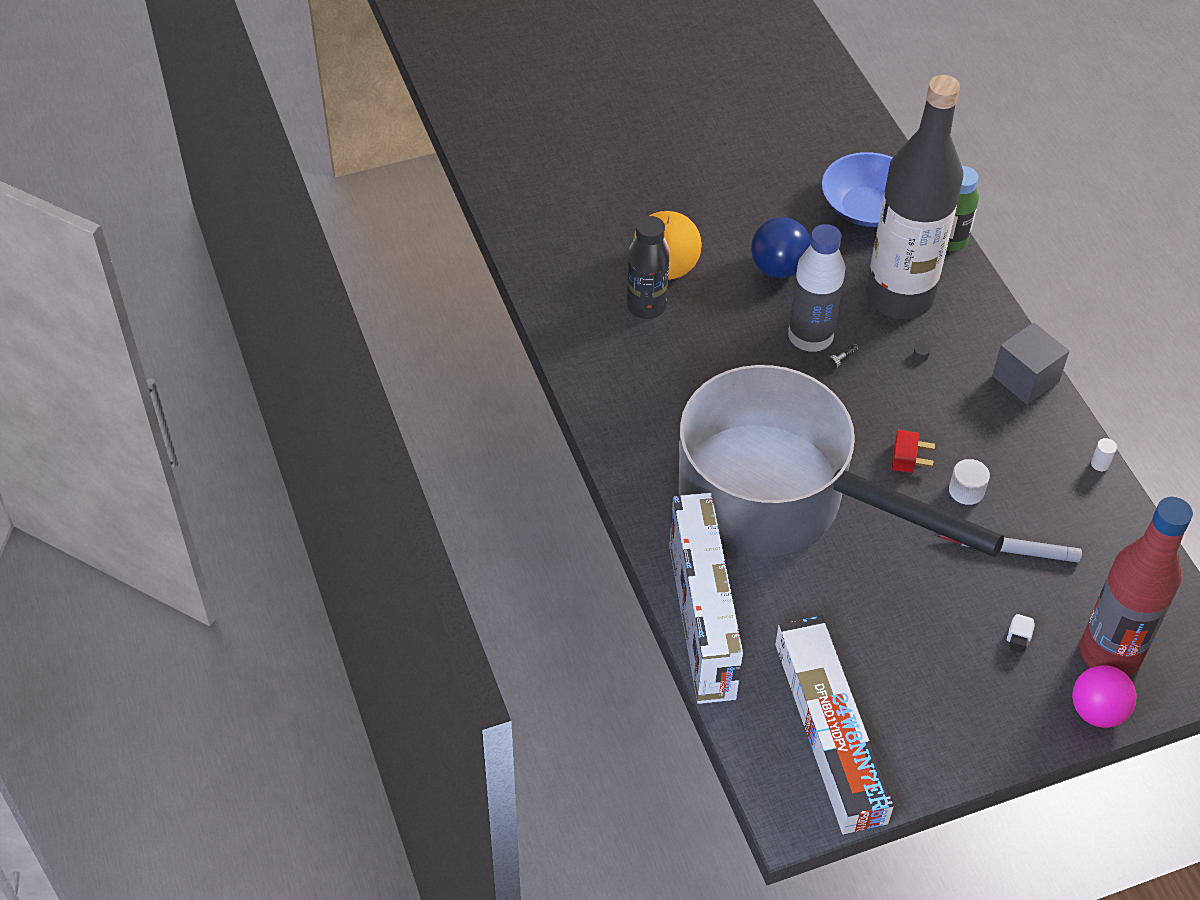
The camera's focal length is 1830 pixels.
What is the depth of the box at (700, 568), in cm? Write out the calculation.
Physical size ≈ 19.7 cm
Edges: (687, 495), (724, 700)
Size in the image = √((724 - 687)² + (700 - 495)²) = 208 px
Depth = focal length × physical size / size in the image = 1830 × 19.7 / 208 = 173.3 cm
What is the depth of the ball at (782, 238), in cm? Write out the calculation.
Physical size ≈ 6.5 cm
Edges: (765, 273), (792, 219)
Size in the image = √((792 - 765)² + (273 - 219)²) = 60 px
Depth = focal length × physical size / size in the image = 1830 × 6.5 / 60 = 198.2 cm
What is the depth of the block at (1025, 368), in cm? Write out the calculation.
Physical size ≈ 6.9 cm
Edges: (1009, 388), (1052, 337)
Size in the image = √((1052 - 1009)² + (388 - 337)²) = 67 px
Depth = focal length × physical size / size in the image = 1830 × 6.9 / 67 = 188.5 cm
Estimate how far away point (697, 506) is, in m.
1.74
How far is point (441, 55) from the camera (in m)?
2.25
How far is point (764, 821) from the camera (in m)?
1.63
